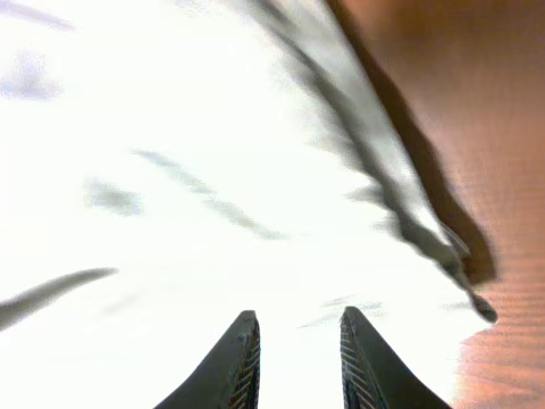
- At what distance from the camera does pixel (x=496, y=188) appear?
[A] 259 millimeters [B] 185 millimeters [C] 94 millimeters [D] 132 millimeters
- [D] 132 millimeters
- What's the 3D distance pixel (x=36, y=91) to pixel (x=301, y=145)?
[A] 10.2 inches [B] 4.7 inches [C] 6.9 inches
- [B] 4.7 inches
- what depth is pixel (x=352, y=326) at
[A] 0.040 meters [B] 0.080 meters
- [B] 0.080 meters
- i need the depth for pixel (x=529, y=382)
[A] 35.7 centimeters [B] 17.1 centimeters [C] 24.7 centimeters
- [B] 17.1 centimeters
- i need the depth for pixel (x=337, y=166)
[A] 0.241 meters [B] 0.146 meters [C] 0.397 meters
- [B] 0.146 meters
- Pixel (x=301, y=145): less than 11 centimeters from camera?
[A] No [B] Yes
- [A] No
